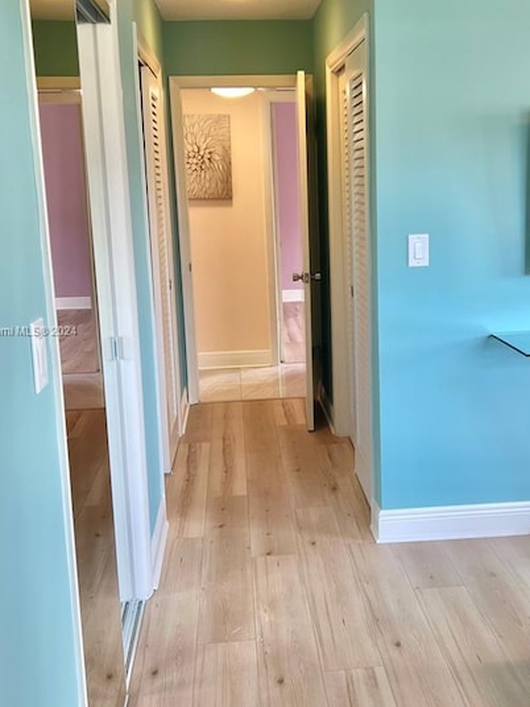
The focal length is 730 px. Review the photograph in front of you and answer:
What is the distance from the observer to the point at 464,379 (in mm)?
2955

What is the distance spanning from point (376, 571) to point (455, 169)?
1612 mm

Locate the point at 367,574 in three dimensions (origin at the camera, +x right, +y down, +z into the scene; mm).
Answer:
(404, 865, 2865)

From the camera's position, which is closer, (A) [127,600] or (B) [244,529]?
(A) [127,600]

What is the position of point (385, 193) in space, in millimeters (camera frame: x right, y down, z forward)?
(471, -625, 2798)

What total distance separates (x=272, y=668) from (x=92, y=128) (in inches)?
72.4

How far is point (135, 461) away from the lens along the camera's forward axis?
2667 millimetres

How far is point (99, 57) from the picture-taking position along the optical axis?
2.41m

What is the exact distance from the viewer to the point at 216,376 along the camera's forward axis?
5953 millimetres

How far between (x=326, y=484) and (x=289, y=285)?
16.3 feet

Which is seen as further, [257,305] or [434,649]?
[257,305]

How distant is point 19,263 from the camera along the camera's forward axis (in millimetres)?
1296

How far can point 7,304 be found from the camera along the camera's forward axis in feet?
4.01

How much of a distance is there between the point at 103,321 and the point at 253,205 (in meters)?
3.59

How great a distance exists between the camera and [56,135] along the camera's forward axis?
1.94 m

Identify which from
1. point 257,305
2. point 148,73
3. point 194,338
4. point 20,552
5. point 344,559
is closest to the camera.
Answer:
point 20,552

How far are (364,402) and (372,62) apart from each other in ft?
4.96

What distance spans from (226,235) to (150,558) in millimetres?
3652

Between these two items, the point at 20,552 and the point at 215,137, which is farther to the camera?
the point at 215,137

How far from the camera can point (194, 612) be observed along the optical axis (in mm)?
2697

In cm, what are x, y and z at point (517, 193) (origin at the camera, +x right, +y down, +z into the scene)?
(100, -63, 279)

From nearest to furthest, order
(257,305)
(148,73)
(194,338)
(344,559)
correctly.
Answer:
1. (344,559)
2. (148,73)
3. (194,338)
4. (257,305)

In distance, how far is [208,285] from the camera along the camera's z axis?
6.05 m
